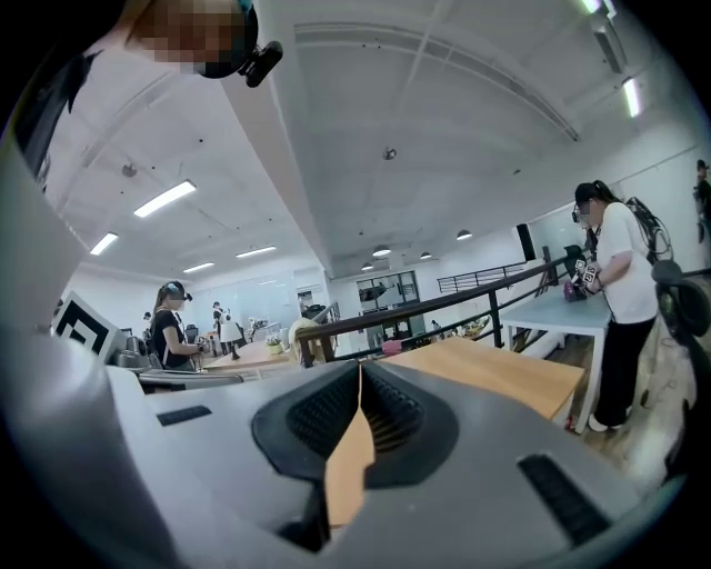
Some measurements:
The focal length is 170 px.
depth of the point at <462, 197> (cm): 408.9
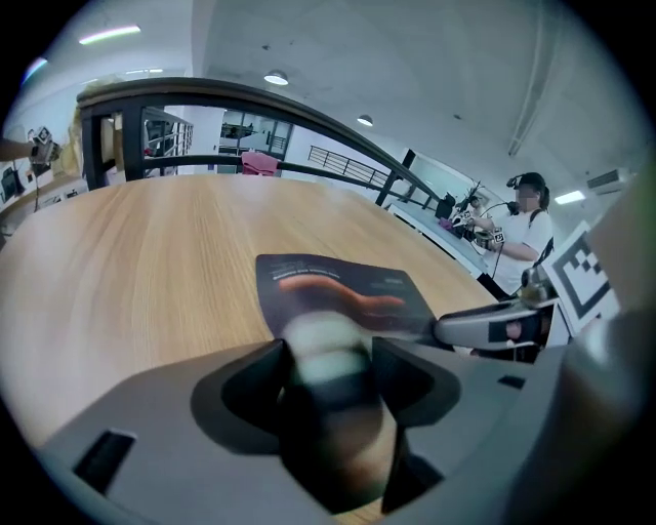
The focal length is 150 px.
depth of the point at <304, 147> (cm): 569.1
